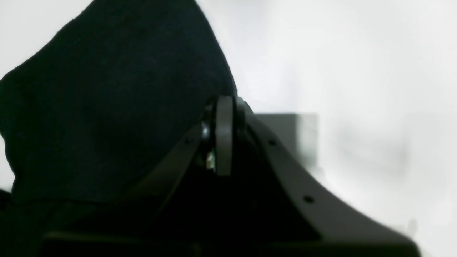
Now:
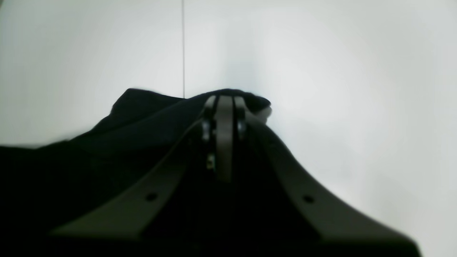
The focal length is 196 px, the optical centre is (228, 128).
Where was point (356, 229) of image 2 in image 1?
on the gripper
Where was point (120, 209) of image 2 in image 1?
on the gripper
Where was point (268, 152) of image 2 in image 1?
on the gripper
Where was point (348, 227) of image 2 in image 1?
on the gripper
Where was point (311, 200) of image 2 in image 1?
on the gripper
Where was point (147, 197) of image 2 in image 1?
on the gripper
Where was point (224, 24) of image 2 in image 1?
out of view
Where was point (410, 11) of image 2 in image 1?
out of view
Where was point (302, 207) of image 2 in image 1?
on the gripper
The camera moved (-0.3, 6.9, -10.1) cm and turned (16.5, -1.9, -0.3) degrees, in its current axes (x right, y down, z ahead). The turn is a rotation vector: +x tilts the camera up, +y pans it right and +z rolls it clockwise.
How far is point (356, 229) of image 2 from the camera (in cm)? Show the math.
Same point in image 1: it moves with the camera, so can't triangulate
Estimated depth ≈ 4.8 cm
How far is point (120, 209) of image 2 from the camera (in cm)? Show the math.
Same point in image 1: it moves with the camera, so can't triangulate
Estimated depth ≈ 5.4 cm
